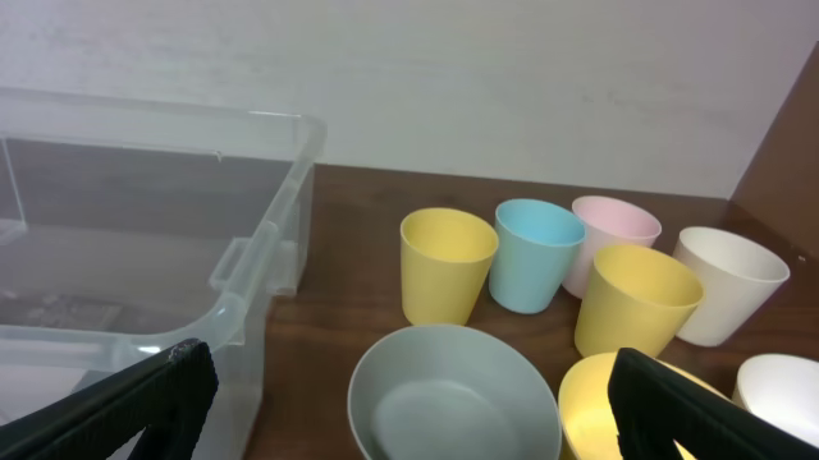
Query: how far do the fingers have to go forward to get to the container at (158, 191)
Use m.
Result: 0.280 m
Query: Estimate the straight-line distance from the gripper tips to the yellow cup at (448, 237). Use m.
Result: 0.259 m
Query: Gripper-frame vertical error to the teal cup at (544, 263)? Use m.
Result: down: 0.090 m
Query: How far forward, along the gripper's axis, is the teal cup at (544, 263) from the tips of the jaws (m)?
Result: 0.216 m
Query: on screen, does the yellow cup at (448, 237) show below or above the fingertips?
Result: above
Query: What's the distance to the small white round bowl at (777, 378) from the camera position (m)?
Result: 0.286 m
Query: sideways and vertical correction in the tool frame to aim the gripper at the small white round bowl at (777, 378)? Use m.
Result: right: 0.257 m; down: 0.143 m
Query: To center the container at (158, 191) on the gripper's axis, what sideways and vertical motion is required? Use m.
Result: left: 0.226 m; down: 0.053 m
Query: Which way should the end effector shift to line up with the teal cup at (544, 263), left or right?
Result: right
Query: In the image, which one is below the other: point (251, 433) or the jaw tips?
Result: point (251, 433)
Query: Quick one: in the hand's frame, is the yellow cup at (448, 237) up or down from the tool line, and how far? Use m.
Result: down: 0.081 m
